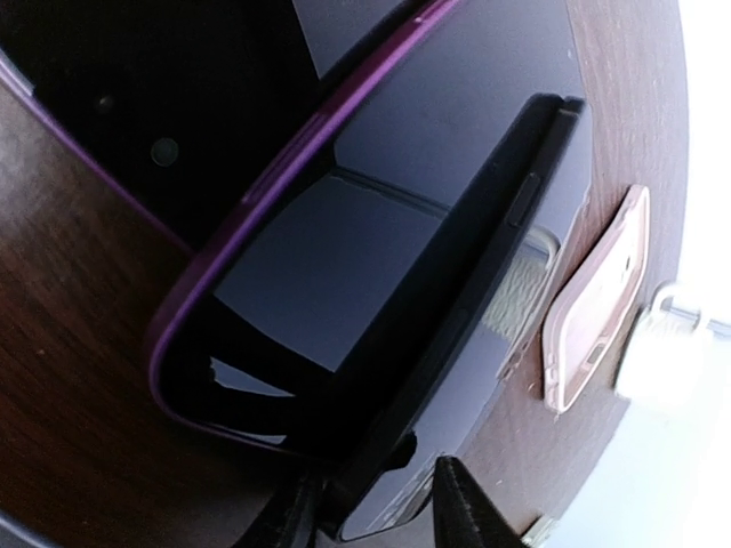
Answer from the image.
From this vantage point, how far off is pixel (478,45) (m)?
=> about 0.090 metres
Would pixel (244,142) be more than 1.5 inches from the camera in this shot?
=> yes
